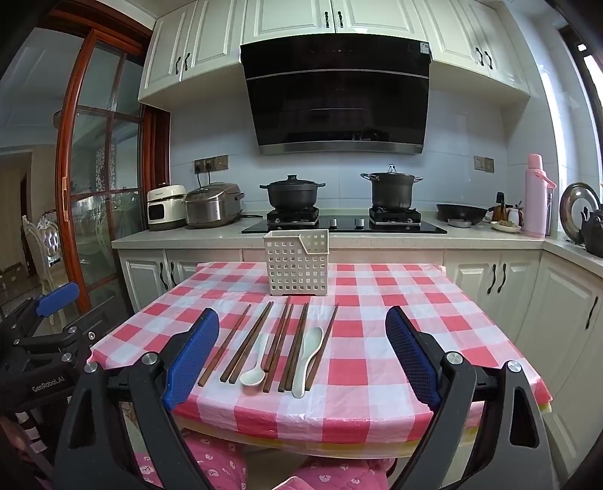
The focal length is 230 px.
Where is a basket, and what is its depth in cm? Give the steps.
Location: (296, 254)
Edge pixels: (266, 263), (328, 262)
Size in the image = √((328 - 266)² + (263 - 262)²) = 62 px
Physical size ≈ 14.3 cm
Depth = focal length × physical size / size in the image = 230 × 14.3 / 62 = 53.0 cm
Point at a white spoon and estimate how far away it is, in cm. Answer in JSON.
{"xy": [312, 339], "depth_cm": 37.1}
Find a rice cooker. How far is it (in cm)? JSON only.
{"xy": [164, 201], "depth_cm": 107.3}
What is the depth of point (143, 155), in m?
1.231
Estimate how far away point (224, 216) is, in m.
1.097
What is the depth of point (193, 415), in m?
0.245
